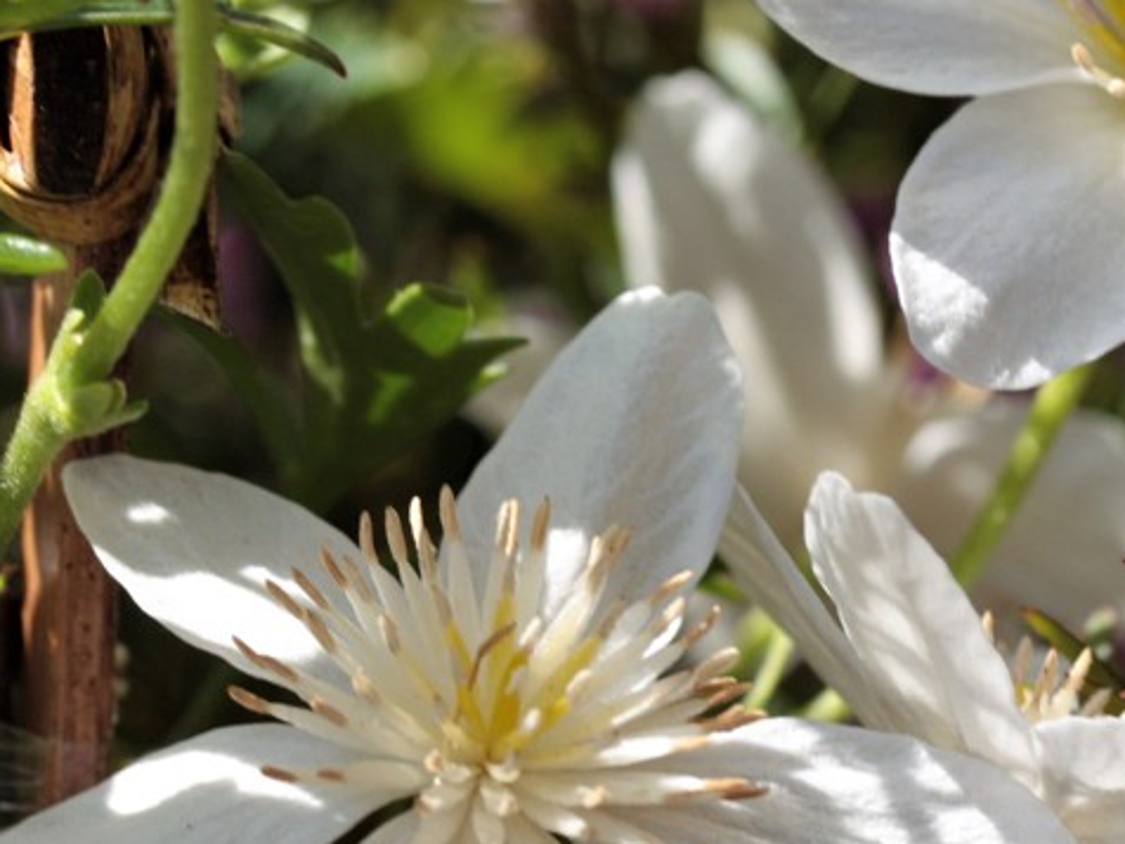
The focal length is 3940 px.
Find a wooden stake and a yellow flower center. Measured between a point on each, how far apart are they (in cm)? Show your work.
Wooden stake: pixel (69, 159), depth ≈ 21.2 cm
Yellow flower center: pixel (504, 703), depth ≈ 22.0 cm
Offset in the image plane ≈ 3.8 cm
Depth offset = 22.0 - 21.2 = 0.8 cm
Distance = √(offset in the image plane² + depth offset²) = √(3.8² + 0.8²) = 3.9 cm
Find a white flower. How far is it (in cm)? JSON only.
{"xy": [504, 786], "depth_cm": 21.9}
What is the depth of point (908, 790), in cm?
21.7
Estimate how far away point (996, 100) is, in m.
0.247
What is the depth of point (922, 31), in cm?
24.3
